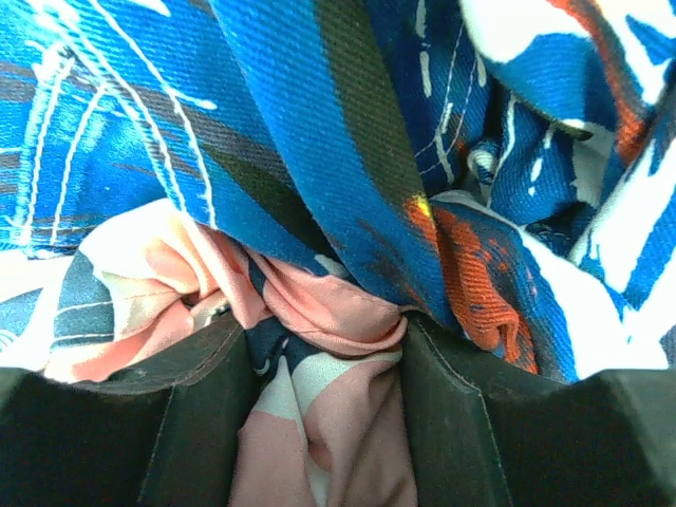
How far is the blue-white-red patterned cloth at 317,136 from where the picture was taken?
6.2 cm
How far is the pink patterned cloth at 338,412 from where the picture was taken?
10.4 cm
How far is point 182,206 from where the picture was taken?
8.7 cm
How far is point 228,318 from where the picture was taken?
11.3 cm
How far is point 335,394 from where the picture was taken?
10.5 cm
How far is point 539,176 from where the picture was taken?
8.6 cm
